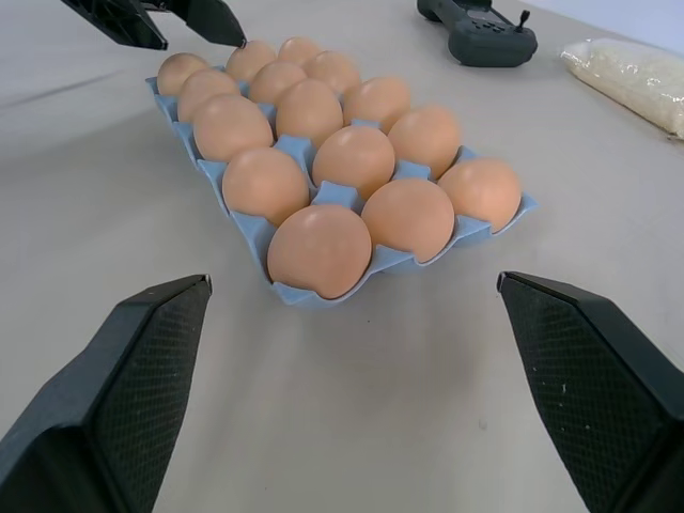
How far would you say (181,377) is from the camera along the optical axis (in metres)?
0.074

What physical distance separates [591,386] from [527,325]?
0.91 inches

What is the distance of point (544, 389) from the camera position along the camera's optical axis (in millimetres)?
79

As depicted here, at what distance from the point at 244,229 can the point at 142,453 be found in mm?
65

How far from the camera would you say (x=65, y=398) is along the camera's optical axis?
5.3 centimetres

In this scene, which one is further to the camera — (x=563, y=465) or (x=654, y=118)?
(x=654, y=118)

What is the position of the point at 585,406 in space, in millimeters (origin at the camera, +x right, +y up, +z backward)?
(40, -24, -67)

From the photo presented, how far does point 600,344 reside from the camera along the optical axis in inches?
2.51

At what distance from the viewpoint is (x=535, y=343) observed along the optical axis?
0.084 m

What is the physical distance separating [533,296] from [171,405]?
0.233ft

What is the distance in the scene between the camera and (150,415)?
0.207ft

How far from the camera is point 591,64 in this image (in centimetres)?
28.5

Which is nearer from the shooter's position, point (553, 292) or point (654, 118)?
point (553, 292)

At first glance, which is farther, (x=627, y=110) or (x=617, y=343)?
(x=627, y=110)

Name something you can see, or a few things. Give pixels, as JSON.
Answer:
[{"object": "carton", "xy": [248, 229]}]

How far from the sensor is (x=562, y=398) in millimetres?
73

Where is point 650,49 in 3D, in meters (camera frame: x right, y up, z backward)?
(0.200, 0.133, -0.266)
